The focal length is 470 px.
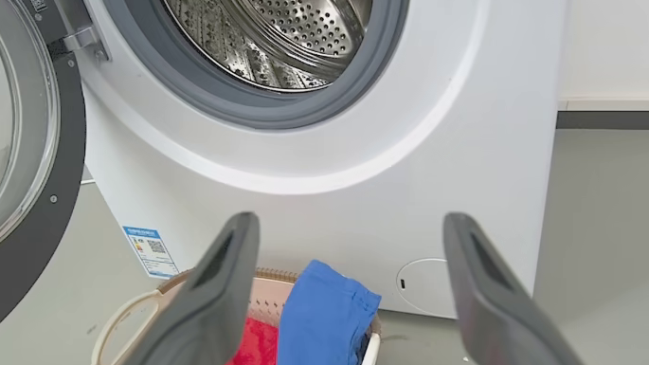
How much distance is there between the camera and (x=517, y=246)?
1.705 feet

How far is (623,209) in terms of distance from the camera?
0.788m

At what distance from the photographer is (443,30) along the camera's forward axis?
429 mm

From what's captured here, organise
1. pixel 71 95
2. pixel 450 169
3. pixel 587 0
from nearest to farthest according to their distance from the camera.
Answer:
pixel 450 169, pixel 71 95, pixel 587 0

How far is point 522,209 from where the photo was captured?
48.9 cm

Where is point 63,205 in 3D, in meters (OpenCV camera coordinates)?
(-0.311, 0.027, 0.564)

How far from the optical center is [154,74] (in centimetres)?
57.1

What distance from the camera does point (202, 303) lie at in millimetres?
86

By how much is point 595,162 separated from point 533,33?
0.644 m

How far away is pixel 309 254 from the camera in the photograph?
63.6 cm

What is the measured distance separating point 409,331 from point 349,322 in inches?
8.95

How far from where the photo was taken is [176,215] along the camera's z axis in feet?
2.235

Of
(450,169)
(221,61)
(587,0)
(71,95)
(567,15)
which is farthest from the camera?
(587,0)

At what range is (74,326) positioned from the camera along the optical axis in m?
0.788

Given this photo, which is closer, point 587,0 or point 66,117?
point 66,117

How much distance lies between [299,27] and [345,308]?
56.2cm

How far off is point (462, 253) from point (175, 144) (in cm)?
57.2

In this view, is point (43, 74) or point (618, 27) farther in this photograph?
point (618, 27)

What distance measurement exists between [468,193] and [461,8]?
189mm

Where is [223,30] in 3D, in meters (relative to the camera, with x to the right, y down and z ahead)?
(-0.171, -0.253, 0.802)

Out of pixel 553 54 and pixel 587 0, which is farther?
pixel 587 0

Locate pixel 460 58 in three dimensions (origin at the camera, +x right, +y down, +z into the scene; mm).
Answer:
(125, -115, 435)

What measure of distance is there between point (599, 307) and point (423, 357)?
0.852ft
